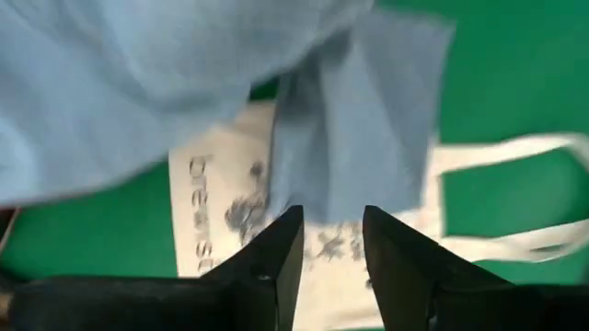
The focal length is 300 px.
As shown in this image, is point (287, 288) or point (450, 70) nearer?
point (287, 288)

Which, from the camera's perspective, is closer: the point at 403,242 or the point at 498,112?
the point at 403,242

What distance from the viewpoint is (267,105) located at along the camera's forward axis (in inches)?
15.12

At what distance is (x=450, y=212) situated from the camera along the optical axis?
0.396m

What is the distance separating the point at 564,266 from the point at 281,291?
1.666ft

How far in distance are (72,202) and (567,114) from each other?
26.16 inches

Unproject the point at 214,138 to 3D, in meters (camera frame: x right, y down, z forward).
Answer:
(-0.106, -0.039, 0.383)

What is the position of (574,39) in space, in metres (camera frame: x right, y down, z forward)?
(0.377, -0.175, 0.401)

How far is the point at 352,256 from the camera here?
1.280 ft

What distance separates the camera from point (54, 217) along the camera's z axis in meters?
0.373

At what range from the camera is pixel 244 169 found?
0.385m

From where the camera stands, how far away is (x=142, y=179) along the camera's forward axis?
38.0cm

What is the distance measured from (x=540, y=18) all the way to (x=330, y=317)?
49.1cm

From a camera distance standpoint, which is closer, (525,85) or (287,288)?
(287,288)

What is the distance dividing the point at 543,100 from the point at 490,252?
0.717ft

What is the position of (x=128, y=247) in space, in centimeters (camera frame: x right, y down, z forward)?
(-21.7, 10.2, 38.0)

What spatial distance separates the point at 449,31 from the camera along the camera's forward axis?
0.394 m

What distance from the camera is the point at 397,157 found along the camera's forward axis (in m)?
0.378

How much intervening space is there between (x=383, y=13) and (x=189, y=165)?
321mm

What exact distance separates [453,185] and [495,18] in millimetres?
232

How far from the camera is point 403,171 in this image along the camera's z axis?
383mm
